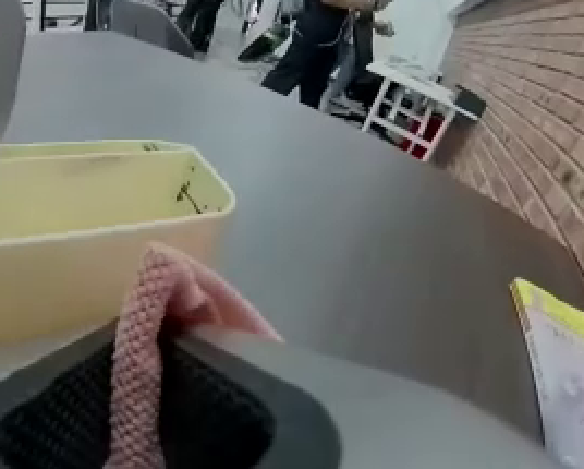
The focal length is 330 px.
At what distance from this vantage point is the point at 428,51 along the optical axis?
163.82 inches

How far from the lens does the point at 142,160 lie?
15.2cm

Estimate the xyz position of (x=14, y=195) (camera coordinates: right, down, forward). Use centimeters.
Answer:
(-12.1, -1.2, 11.1)

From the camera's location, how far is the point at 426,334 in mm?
309

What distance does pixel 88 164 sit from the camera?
133 mm

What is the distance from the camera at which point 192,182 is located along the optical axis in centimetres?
17.0

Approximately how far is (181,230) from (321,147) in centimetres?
44.0

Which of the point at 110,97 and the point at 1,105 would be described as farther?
the point at 110,97

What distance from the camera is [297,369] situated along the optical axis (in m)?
0.081

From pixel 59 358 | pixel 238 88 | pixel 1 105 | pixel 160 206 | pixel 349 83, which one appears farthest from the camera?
pixel 349 83

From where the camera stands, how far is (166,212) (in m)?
0.177

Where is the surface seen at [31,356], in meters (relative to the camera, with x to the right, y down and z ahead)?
(-0.057, 0.033, 0.062)

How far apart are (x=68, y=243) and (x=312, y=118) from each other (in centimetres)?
60.6

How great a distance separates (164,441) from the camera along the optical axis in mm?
91

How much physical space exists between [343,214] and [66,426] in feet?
1.198

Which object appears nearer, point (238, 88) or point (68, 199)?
point (68, 199)

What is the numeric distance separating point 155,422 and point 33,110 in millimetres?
411

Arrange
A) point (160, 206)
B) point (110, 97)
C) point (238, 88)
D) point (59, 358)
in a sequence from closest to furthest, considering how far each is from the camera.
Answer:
point (59, 358) → point (160, 206) → point (110, 97) → point (238, 88)

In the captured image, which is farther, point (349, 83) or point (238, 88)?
point (349, 83)

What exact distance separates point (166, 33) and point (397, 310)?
48.08 inches

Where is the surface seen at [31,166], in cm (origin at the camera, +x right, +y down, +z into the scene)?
(-11.3, -2.6, 11.2)

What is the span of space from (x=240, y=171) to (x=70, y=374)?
1.122 ft

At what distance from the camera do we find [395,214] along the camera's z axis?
458 millimetres
